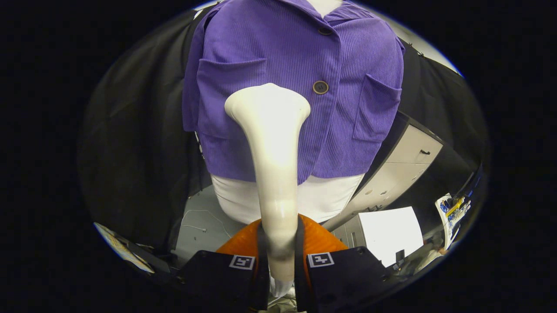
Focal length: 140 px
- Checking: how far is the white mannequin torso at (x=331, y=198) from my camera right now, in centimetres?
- Depth: 32.6 cm.
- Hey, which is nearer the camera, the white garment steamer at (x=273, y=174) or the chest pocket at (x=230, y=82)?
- It looks like the white garment steamer is nearer.
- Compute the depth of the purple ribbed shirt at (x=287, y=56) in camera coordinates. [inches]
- It's 5.6 in away.
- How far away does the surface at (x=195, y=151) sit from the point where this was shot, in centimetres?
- About 92.2 cm from the camera.
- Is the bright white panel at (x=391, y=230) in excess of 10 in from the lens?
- yes
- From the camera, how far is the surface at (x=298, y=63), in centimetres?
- The camera is 15.1 cm from the surface at (x=298, y=63).
